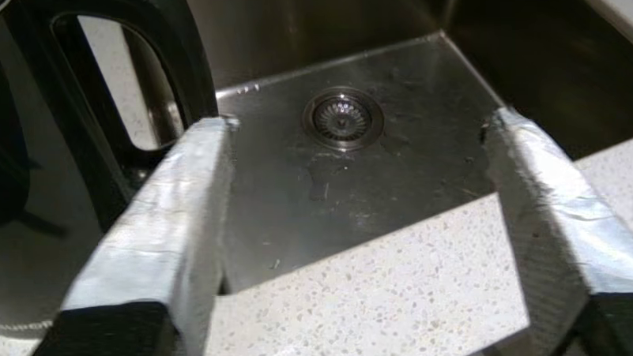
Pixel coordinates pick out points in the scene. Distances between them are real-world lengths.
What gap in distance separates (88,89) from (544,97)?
0.62 m

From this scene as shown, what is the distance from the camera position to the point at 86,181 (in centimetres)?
26.0

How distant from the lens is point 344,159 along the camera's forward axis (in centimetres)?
70.4

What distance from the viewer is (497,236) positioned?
38.7 cm

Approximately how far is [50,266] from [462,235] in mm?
276

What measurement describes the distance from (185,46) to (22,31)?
2.41 inches

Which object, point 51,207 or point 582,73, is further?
point 582,73

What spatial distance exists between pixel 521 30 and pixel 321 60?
0.29m

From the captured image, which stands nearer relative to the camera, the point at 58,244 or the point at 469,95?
the point at 58,244

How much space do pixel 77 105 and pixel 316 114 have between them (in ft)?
1.71

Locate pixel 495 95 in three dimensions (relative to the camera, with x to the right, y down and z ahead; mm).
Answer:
(272, -127, 776)

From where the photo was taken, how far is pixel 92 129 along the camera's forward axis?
249 mm

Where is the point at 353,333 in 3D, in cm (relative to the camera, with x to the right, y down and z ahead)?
(2.4, 10.3, 34.3)

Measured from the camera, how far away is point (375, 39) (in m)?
0.80

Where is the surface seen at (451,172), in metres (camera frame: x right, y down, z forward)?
(0.185, -0.008, 0.704)

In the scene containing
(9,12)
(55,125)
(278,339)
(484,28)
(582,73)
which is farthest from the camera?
(484,28)

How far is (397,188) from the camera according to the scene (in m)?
0.69

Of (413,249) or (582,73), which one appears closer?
(413,249)

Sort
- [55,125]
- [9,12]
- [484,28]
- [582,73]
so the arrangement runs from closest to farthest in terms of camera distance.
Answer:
[9,12] → [55,125] → [582,73] → [484,28]

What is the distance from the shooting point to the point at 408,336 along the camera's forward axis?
344mm

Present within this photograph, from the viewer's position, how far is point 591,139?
2.085 feet

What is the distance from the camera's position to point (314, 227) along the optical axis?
25.24 inches

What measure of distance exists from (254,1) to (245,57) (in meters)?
0.09
